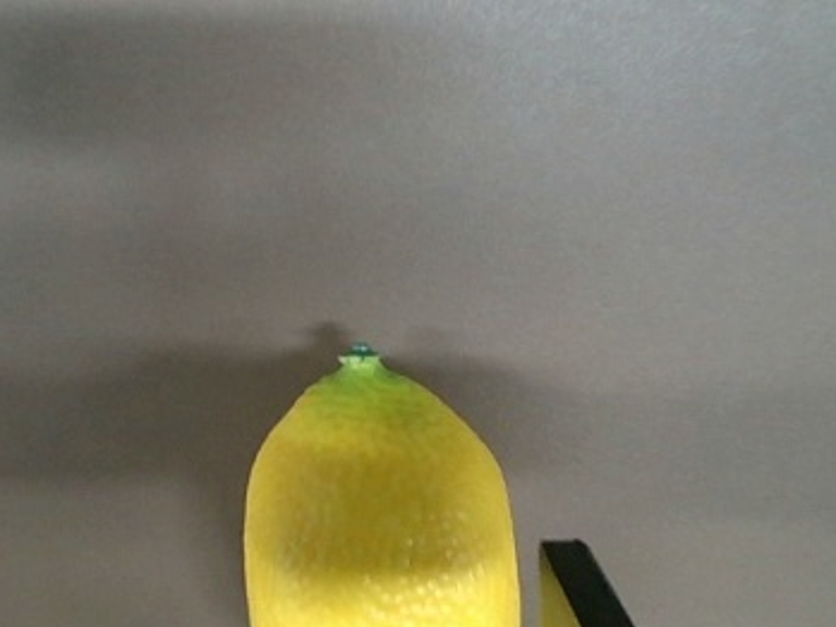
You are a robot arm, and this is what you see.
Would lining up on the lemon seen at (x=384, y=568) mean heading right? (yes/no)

yes

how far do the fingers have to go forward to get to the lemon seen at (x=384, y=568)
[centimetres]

0.9 cm

